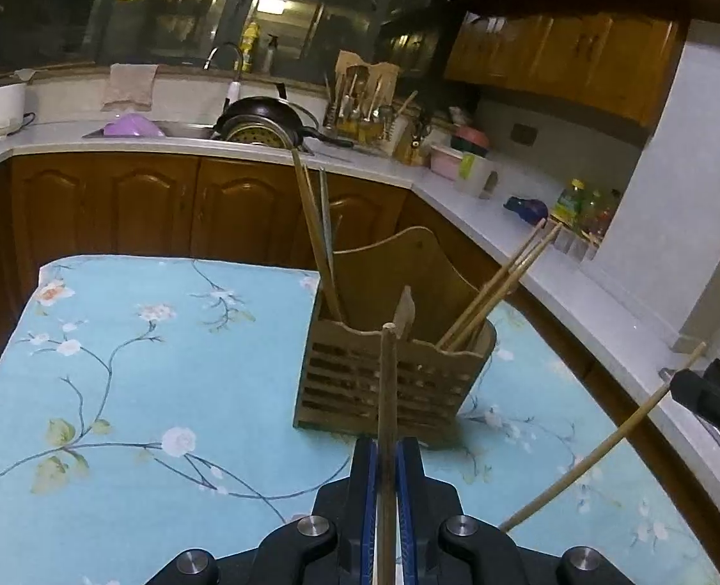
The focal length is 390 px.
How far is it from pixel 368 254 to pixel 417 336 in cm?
9.1

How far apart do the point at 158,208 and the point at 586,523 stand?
1.320m

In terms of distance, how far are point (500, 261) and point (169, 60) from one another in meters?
1.648

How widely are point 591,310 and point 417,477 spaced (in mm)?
773

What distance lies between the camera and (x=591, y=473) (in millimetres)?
367

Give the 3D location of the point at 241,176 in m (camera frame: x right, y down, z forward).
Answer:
(-0.375, -0.376, 1.178)

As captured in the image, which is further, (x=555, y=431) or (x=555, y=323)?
(x=555, y=323)

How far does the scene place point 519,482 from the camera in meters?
0.337

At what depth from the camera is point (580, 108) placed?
1.019 meters

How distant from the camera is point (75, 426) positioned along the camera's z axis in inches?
10.23

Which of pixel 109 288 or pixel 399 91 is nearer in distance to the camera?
pixel 109 288

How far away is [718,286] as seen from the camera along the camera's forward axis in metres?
0.642

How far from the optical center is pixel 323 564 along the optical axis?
0.200 feet

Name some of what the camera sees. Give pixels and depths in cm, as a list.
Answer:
- white counter (605,296): 84.7 cm
- light-blue floral cloth (125,424): 28.2 cm
- slatted wooden utensil holder (344,372): 31.2 cm

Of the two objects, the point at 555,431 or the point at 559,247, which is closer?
the point at 555,431

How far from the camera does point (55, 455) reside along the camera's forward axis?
228mm

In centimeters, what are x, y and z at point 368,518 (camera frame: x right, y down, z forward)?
(0.1, 4.7, 7.2)

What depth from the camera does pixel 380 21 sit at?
1588 millimetres
